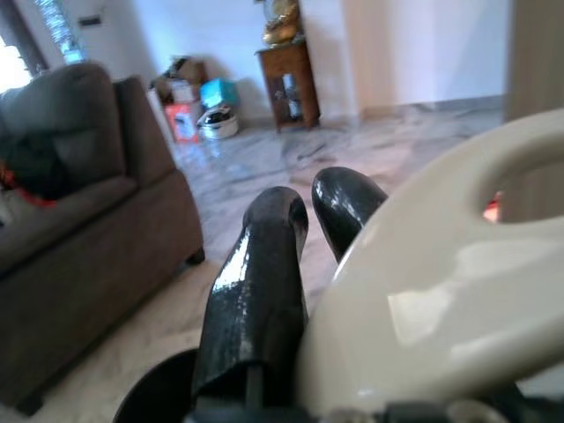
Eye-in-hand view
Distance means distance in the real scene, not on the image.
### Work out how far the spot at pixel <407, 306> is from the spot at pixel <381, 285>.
9 mm

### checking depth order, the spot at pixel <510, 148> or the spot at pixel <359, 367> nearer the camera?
the spot at pixel <359, 367>

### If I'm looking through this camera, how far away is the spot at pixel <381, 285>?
82 mm

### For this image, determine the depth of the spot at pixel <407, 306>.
74 mm

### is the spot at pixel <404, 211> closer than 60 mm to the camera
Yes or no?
no

